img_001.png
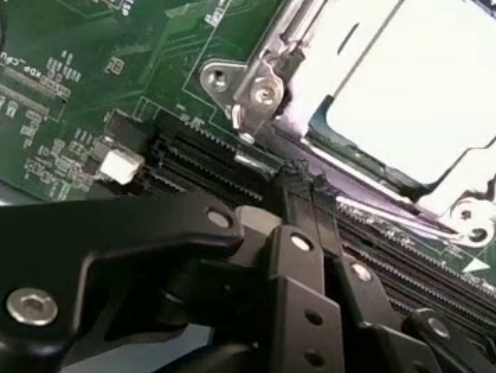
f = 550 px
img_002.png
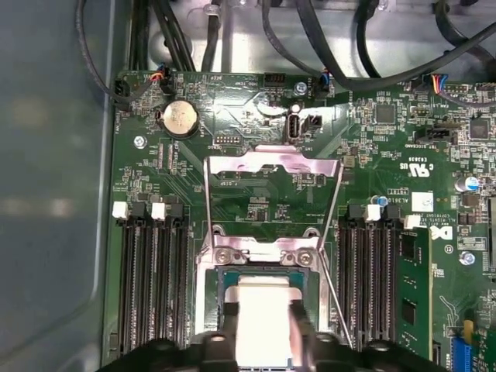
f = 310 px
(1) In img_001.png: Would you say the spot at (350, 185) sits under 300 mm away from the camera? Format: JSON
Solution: {"value": true}
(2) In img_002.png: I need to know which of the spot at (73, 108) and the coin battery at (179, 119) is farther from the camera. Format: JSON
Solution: {"value": "coin battery at (179, 119)"}
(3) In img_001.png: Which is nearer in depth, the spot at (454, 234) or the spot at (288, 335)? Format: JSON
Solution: {"value": "spot at (288, 335)"}
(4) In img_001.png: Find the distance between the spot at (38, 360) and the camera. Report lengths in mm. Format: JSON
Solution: {"value_mm": 66}
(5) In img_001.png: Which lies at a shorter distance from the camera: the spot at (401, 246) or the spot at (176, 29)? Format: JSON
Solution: {"value": "spot at (176, 29)"}
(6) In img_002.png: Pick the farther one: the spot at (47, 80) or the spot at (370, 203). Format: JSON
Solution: {"value": "spot at (370, 203)"}
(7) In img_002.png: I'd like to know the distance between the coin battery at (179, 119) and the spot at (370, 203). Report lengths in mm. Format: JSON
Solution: {"value_mm": 122}
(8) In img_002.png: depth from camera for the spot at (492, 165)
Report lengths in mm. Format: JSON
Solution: {"value_mm": 184}
